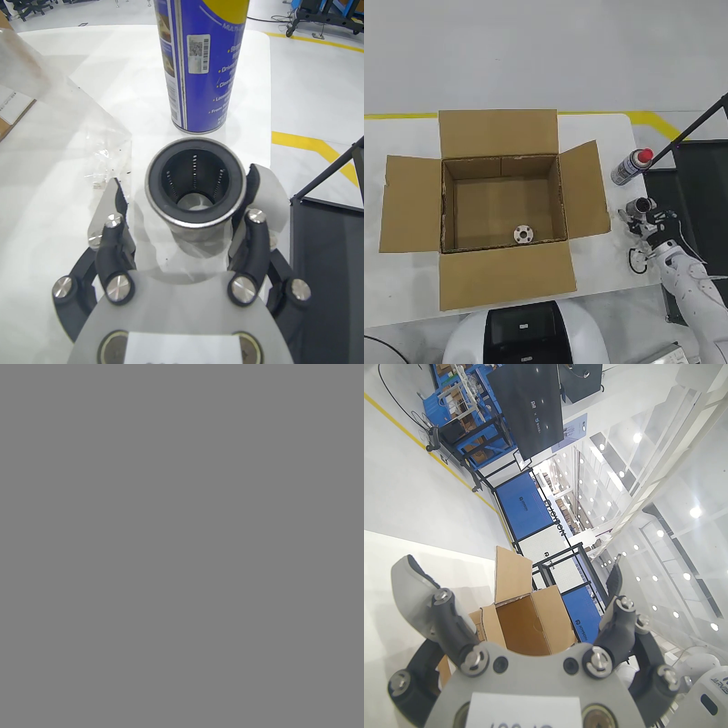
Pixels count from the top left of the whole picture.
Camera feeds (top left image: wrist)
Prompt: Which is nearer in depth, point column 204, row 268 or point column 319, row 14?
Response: Point column 204, row 268

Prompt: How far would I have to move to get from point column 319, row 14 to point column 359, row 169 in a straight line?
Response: Around 229.1 centimetres

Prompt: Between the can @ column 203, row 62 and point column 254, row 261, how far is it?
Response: Around 12.8 centimetres

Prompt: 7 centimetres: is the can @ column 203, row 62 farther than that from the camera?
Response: Yes

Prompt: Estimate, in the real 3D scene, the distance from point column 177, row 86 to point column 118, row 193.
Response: Around 10.1 centimetres

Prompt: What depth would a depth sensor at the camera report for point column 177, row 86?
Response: Around 13.7 centimetres

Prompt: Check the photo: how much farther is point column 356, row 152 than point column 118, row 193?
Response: Around 28.1 centimetres

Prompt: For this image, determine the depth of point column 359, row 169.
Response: Around 36.2 centimetres

